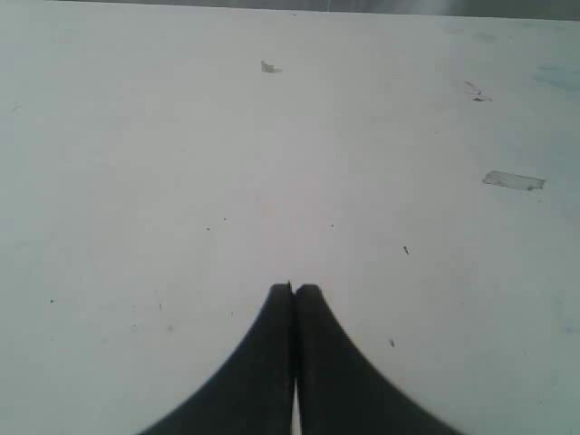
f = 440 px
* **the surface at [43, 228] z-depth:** 33.4 cm
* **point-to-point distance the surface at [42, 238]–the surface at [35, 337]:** 8.4 cm
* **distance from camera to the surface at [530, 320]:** 29.3 cm
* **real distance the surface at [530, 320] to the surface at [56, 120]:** 44.1 cm
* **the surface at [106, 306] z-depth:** 28.6 cm
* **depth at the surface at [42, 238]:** 32.7 cm
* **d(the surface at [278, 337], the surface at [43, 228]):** 30.4 cm
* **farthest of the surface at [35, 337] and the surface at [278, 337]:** The surface at [35, 337]
